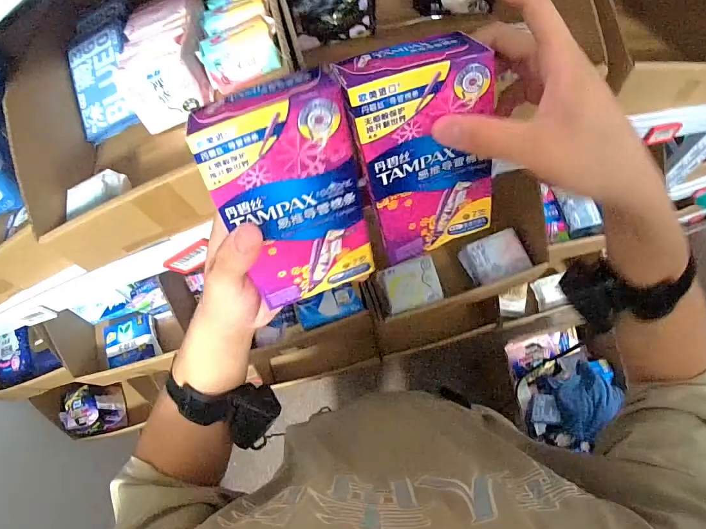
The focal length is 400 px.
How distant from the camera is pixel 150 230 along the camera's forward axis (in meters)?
0.385

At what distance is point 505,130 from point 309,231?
126 mm

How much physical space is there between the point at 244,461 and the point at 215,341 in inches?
57.47

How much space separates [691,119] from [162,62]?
0.746m

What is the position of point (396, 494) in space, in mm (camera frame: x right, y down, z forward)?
(29, 174, 264)

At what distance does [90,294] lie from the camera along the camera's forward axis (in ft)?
2.156

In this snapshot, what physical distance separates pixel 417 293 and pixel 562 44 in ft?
1.704

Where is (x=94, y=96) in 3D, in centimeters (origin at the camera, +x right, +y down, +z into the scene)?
(-35.6, -22.3, 41.6)

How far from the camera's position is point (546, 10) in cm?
15.8

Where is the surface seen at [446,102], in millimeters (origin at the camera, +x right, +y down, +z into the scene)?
(48, -87, 195)

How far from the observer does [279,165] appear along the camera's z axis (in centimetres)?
20.1

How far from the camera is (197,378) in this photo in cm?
30.3

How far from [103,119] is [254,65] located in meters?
0.220

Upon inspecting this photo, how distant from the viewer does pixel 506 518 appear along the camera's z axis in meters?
0.208

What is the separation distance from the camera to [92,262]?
392 millimetres

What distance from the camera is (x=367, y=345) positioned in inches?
36.85

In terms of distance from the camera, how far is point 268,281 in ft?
0.841
